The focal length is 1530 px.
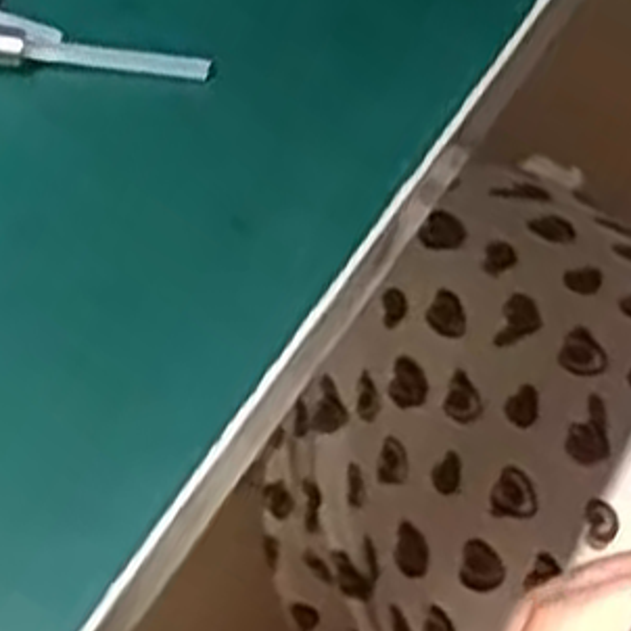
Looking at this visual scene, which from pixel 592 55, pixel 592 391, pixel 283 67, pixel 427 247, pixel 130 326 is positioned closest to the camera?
pixel 130 326

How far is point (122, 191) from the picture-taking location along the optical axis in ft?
0.82

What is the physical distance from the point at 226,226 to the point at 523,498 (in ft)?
0.89

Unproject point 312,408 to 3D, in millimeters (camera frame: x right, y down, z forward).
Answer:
(-1, 35, 578)

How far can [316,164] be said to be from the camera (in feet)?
0.85

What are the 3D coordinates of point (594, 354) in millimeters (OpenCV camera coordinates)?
(92, 13, 514)

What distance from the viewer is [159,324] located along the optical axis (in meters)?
0.24

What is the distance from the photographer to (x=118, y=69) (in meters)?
0.26

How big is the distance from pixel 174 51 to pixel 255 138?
22 mm

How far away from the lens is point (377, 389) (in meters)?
0.56

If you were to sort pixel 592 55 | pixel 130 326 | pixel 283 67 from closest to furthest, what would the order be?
pixel 130 326, pixel 283 67, pixel 592 55

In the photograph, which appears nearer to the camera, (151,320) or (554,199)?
(151,320)

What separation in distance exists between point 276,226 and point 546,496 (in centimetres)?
26.7

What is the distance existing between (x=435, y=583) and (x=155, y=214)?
0.944 ft

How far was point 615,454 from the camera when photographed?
49.2 cm

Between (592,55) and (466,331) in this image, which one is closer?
(466,331)

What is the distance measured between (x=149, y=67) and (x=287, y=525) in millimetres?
404

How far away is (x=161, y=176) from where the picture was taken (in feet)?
0.83

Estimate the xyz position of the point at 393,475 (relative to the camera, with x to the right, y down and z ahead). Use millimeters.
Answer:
(27, 56, 538)

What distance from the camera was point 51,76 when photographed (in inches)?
10.14

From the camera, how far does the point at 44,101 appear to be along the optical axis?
0.26 meters

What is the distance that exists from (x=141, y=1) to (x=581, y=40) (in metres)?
0.93

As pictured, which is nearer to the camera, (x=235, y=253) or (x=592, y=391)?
(x=235, y=253)
